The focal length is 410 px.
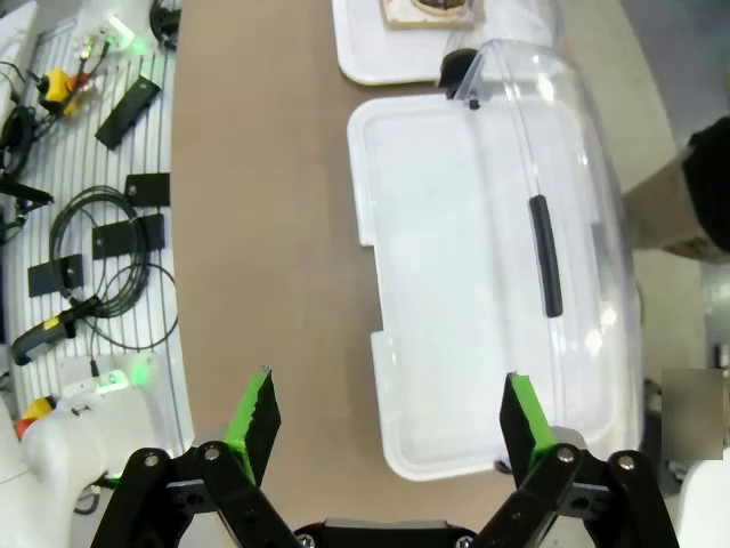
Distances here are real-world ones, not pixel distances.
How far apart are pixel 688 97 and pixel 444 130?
177.0 centimetres

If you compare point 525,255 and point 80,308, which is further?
point 80,308

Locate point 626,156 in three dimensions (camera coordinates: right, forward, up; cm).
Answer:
(101.6, 132.8, 49.4)

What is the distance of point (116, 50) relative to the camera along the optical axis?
65.4cm

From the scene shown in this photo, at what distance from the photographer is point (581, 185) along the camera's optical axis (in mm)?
316

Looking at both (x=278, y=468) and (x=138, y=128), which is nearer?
(x=278, y=468)

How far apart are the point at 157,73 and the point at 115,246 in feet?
1.15

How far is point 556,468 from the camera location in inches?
3.39

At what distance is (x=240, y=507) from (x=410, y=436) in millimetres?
432

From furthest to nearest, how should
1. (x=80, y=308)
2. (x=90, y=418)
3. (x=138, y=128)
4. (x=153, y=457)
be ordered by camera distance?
(x=138, y=128)
(x=80, y=308)
(x=90, y=418)
(x=153, y=457)

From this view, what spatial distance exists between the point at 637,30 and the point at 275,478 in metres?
2.19

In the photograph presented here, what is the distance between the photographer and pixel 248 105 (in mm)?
507

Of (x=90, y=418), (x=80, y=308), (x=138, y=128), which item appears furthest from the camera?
(x=138, y=128)

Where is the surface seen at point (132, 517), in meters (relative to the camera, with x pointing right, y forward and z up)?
(-0.051, 0.070, -0.051)

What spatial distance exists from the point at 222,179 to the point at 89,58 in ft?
1.75

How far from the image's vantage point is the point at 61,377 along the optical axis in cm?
61.9

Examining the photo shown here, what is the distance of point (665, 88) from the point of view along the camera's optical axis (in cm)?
134.7

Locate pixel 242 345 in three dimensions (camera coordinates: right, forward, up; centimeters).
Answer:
(-15.2, 48.9, -7.6)

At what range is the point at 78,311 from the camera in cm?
60.2

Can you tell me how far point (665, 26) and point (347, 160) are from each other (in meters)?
2.09

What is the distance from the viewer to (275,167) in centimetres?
50.2

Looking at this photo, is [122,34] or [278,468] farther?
[122,34]

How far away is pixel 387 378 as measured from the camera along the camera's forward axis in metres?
0.47
